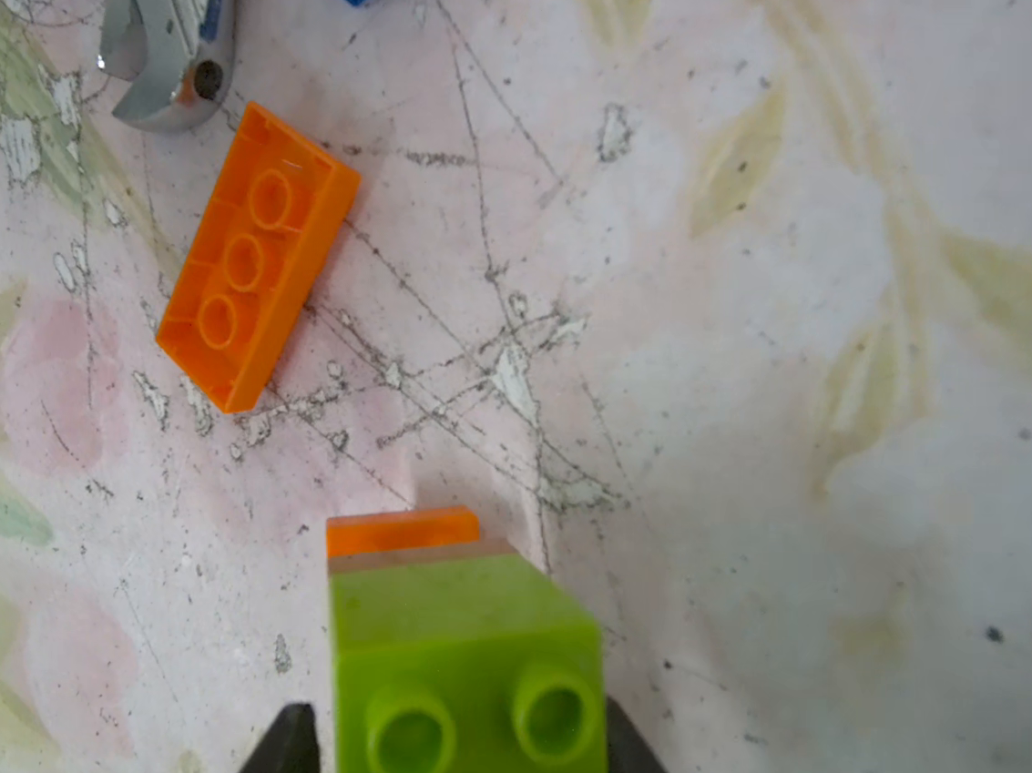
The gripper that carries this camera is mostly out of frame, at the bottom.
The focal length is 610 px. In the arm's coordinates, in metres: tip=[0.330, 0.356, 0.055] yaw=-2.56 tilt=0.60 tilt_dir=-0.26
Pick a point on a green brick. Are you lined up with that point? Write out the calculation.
Green brick: at (473, 752)
Spot straight below the gripper: (443, 737)
Error right in the picture: about 0.014 m
Error up in the picture: about 0.014 m, ignoring height (the point only appears below the landing spot because of the viewpoint)
Picture right, in the arm's axes = (cos(yaw), sin(yaw)) = (cos(-2.56), sin(-2.56)) = (-0.836, -0.549)
Picture up, in the arm's axes = (-sin(yaw), cos(yaw)) = (0.549, -0.836)
Move = error right * picture right + error up * picture up = 0.014 * (-0.836, -0.549) + 0.014 * (0.549, -0.836) = (-0.004, -0.019) m
Target = tip + move = (0.330, 0.356) + (-0.004, -0.019) = (0.326, 0.337) m
Distance to move = sqrt((-0.004)^2 + (-0.019)^2) = 0.019 m
Lined up (within 0.02 m)? 0.019 < 0.02, so yes
